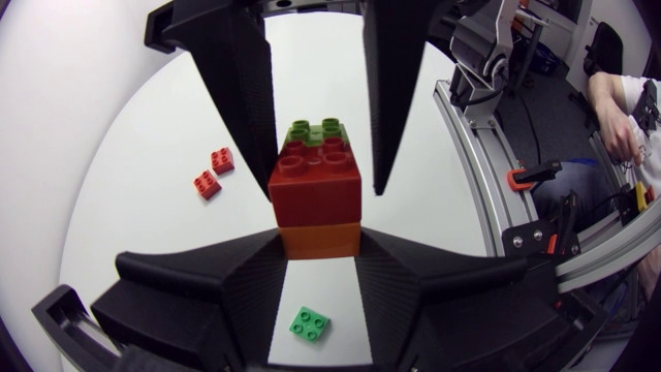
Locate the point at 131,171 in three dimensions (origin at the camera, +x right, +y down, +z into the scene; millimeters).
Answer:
(-399, 6, 382)

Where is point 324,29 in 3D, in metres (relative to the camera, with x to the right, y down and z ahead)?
(0.015, -0.394, 0.587)

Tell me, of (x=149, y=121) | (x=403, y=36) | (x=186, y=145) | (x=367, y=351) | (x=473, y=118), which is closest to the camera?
(x=403, y=36)

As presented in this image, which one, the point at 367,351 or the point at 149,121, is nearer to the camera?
the point at 367,351

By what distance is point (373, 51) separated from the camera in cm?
6.6

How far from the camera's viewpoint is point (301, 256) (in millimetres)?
94

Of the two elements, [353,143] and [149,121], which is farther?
[149,121]

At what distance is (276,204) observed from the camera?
3.20 inches

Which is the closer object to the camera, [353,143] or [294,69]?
[353,143]

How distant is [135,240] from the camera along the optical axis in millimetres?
293

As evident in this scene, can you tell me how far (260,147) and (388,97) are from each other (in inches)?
1.81

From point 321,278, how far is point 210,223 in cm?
17.2

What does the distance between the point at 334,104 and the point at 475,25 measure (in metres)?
0.27

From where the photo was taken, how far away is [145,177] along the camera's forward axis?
366 mm

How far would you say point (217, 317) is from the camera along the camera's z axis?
0.04m

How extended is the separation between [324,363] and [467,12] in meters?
0.31

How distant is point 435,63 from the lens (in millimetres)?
445

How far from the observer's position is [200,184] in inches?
12.24

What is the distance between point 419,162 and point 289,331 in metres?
0.28

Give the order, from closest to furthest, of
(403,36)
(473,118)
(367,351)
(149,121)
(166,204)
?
(403,36)
(367,351)
(473,118)
(166,204)
(149,121)

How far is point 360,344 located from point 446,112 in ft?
1.17

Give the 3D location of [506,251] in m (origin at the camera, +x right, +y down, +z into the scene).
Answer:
(0.206, 0.092, 0.185)

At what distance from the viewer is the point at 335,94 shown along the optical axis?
413 mm
